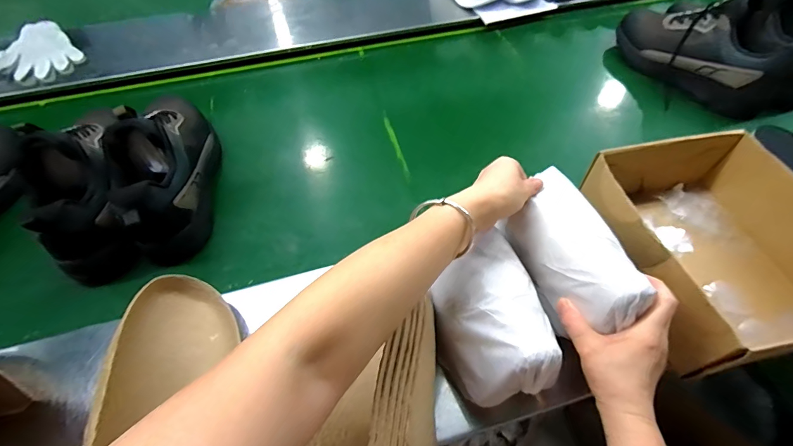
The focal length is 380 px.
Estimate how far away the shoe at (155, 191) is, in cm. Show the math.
Edge pixels: (161, 97), (162, 266)
Actual size parallel to the image plane ≈ 26.0 cm
Size in the image = √((162 - 161)² + (266 - 97)²) = 169 px
Distance from the camera = focal length · actual size / size in the image = 380 · 26.0 / 169 = 58.5 cm
